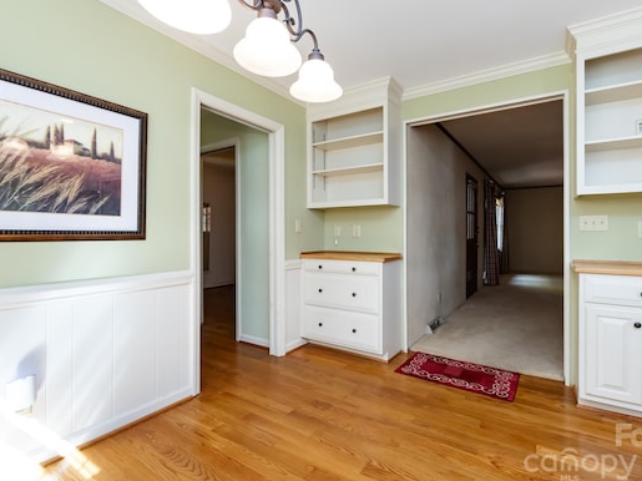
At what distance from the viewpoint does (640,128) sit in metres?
1.97

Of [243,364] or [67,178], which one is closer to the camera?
[67,178]

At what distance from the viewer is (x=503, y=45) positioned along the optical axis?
7.01 feet

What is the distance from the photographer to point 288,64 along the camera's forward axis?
1.09m

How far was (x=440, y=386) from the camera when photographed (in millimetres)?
2289

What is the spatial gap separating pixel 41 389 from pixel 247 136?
244 centimetres

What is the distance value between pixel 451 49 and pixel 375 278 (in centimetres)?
180

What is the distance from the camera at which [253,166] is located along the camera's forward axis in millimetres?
3225

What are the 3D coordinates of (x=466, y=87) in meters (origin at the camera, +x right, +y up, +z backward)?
(1.23, 1.28, -2.62)

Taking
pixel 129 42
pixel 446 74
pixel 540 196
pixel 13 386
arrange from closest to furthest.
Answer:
pixel 13 386 < pixel 129 42 < pixel 446 74 < pixel 540 196

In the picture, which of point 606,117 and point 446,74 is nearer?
point 606,117

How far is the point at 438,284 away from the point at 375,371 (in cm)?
168

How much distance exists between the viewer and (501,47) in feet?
7.10

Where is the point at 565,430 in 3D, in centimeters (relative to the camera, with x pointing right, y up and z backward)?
(134, -104, -172)

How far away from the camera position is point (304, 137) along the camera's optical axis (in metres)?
3.21

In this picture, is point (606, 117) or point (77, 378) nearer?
point (77, 378)

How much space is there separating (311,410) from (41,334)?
1.43 meters

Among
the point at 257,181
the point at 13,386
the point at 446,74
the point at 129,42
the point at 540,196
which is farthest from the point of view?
the point at 540,196

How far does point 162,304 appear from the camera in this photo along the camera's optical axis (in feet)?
6.82

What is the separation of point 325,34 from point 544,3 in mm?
1288

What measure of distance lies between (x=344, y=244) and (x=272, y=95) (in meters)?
1.55

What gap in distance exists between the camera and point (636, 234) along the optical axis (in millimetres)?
1997

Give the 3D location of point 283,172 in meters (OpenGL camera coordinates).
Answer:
(-0.32, 0.61, -2.92)
